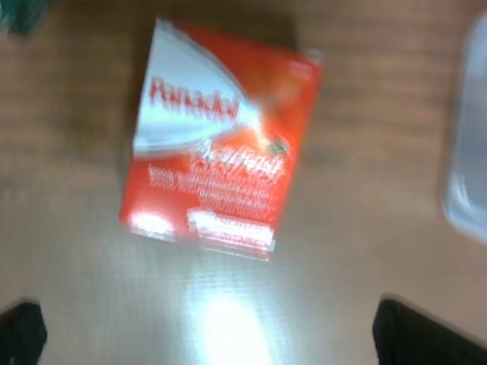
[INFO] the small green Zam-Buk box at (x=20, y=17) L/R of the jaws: left
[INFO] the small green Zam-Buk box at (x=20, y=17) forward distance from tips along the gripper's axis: 9.6 cm
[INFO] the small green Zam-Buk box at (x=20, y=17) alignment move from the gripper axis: 7.7 cm to the left, 7.5 cm up
